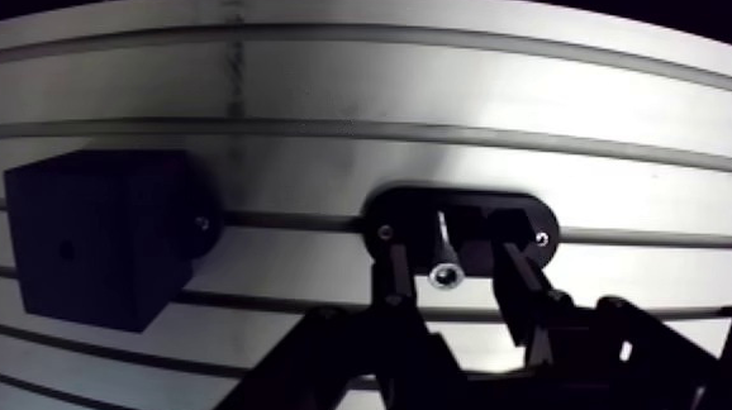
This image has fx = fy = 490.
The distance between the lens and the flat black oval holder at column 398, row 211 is 24.5 centimeters.
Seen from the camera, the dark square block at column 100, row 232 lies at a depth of 18.9 centimeters.
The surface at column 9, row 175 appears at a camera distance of 18.5 centimeters.
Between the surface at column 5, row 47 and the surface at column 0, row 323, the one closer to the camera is the surface at column 5, row 47.
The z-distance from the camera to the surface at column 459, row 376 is 9.7 centimeters.
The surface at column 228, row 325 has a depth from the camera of 27.4 centimeters.
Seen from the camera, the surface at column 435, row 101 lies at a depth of 23.9 centimeters.
